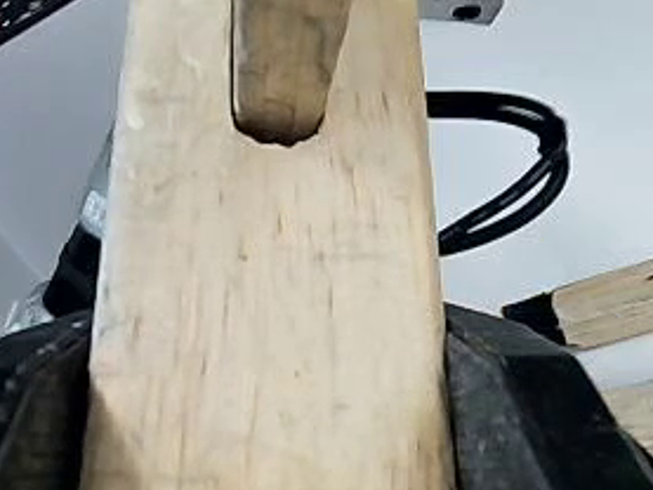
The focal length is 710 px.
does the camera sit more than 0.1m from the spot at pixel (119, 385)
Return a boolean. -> False
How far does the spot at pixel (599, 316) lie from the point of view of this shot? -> 38.7cm.
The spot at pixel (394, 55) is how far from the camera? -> 10.3cm.
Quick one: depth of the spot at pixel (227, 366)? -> 8.0cm.
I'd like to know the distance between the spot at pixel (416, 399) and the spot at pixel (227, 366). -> 2.2cm.
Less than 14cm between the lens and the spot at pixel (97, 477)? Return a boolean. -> True
